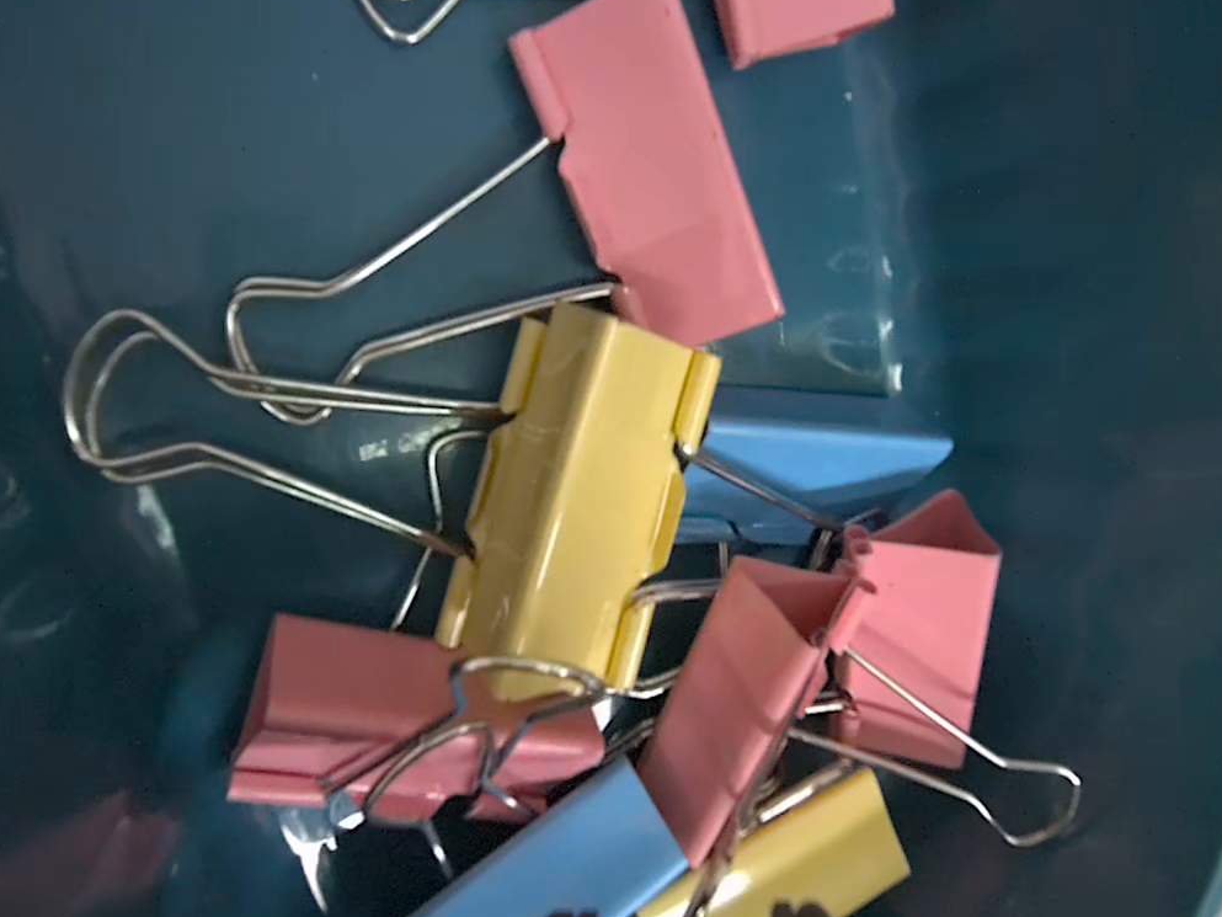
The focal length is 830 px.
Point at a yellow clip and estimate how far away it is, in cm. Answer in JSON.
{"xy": [609, 396], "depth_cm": 10.9}
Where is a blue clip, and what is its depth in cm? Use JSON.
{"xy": [593, 858], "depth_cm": 13.2}
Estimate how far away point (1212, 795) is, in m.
0.14
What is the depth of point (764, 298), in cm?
12.7
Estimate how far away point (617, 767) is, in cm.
13.3
